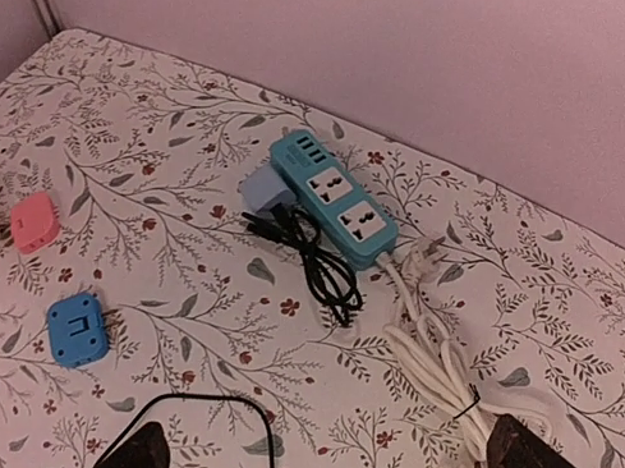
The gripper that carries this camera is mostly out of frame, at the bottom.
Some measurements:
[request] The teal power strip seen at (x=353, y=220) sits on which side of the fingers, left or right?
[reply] right
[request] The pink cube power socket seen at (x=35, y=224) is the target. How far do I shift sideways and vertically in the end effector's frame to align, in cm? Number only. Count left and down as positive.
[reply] (+31.3, +8.6)
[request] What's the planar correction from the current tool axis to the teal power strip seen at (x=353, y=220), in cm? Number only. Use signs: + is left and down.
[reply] (-2.8, +8.0)
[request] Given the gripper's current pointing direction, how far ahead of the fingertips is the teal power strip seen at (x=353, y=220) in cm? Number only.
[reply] 30.0
